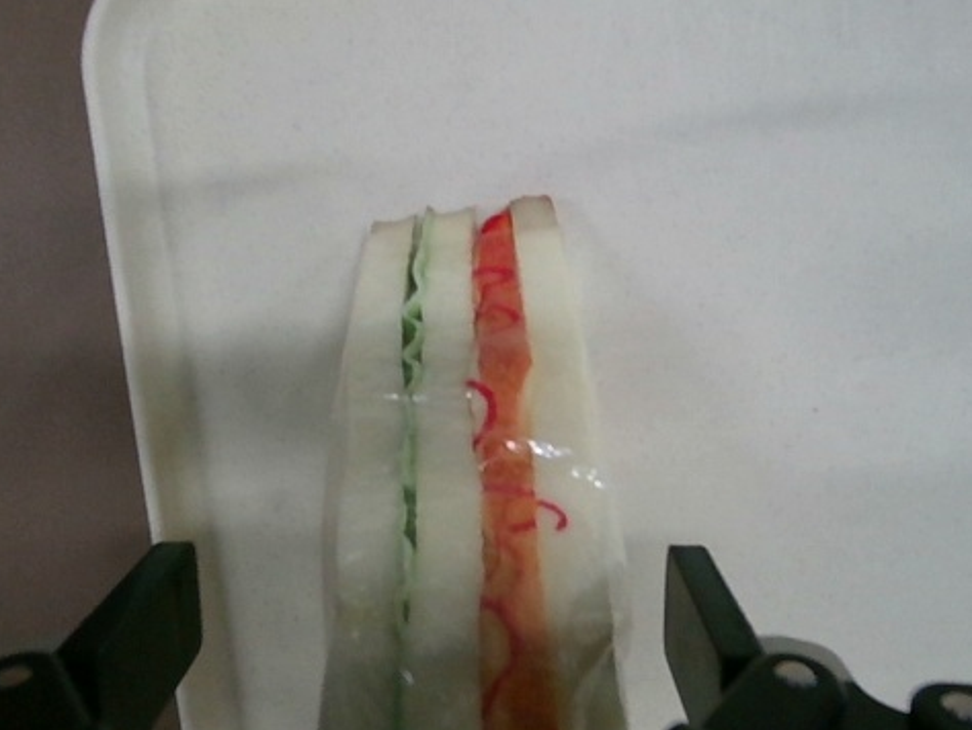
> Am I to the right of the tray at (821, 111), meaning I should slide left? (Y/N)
N
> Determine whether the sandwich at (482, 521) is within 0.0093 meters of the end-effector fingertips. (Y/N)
N
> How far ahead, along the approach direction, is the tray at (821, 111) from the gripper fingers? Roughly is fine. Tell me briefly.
Around 0.06 meters to go.
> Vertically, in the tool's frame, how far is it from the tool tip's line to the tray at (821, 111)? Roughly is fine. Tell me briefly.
Estimate: 0.09 meters up.
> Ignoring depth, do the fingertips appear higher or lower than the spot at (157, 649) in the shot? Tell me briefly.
In the shot, the fingertips appear higher than the spot at (157, 649).
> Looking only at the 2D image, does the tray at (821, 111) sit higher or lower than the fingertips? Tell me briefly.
The tray at (821, 111) is higher in the 2D image.
